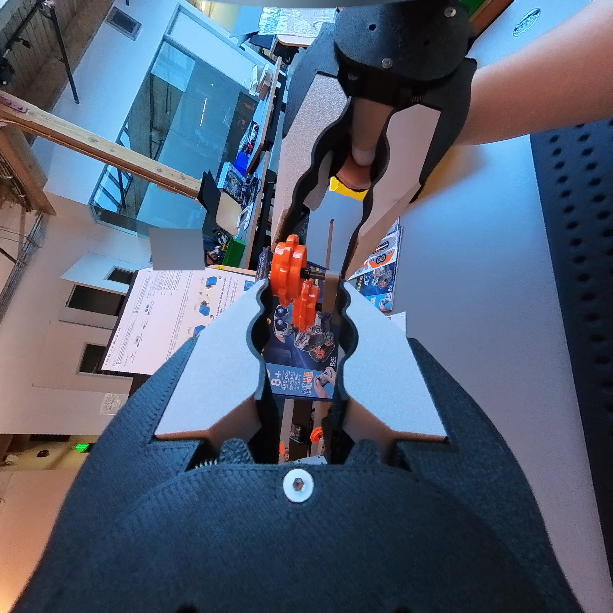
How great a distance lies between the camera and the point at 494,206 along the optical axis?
0.388m

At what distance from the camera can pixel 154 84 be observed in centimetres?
450.7

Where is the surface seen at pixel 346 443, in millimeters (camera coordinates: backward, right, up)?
(-502, 79, -267)

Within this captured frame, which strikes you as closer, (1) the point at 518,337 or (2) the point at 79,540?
(2) the point at 79,540

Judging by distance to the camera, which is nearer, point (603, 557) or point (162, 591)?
point (162, 591)

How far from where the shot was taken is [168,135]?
4436 mm

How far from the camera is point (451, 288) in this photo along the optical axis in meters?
0.416

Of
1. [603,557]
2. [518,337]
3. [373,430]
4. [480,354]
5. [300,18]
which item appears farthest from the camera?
[300,18]

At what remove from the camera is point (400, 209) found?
0.139 meters

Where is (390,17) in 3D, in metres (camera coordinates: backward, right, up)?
(-0.139, 0.045, 0.156)

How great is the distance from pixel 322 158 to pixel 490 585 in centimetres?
18.0

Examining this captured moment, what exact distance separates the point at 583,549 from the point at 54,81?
6.159m

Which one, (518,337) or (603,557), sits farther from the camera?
(518,337)

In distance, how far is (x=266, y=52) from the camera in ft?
15.785

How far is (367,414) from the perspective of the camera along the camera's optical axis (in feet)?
0.220

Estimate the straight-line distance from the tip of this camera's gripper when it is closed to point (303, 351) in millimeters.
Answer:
442

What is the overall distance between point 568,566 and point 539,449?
0.097m

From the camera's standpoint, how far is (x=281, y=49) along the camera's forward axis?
3.680m

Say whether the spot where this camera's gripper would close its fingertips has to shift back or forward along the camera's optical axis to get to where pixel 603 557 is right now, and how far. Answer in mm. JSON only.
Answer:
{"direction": "forward", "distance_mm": 73}

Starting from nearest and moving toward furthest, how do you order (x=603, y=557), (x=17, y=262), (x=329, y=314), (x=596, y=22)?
(x=596, y=22) < (x=603, y=557) < (x=329, y=314) < (x=17, y=262)

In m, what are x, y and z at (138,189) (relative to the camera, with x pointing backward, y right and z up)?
(-4.119, -2.697, 1.879)

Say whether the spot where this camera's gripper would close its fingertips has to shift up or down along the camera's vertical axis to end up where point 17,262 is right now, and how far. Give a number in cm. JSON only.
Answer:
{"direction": "up", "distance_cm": 55.6}

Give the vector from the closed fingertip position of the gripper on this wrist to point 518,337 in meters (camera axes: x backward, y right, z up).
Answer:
(-0.168, 0.265, -0.054)

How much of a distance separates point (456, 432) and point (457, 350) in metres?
0.373

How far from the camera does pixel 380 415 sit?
67 mm

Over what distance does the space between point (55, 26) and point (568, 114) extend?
16.359ft

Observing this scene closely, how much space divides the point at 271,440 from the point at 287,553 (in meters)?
0.801
